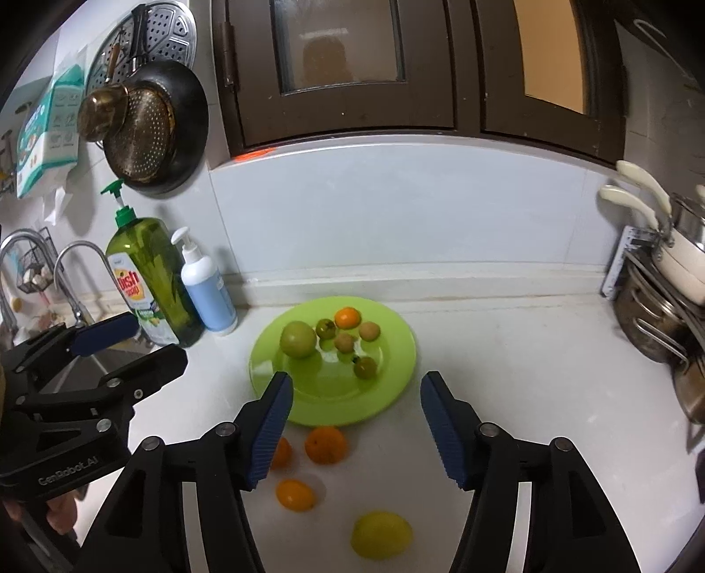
- If I'm looking through this camera, how far away is the spot at x=433, y=481?
a) 223 mm
b) 104 mm
- a
- What's the distance to the spot at x=543, y=344 from the camera position?
a) 236 mm
b) 337 mm
c) 482 mm
- b
- farther from camera: the spot at x=349, y=257 than the spot at x=342, y=150?
a) Yes
b) No
- a
- In this picture, how far from the camera is the spot at x=213, y=370?
a) 531 mm
b) 359 mm
c) 784 mm
d) 243 mm
- b
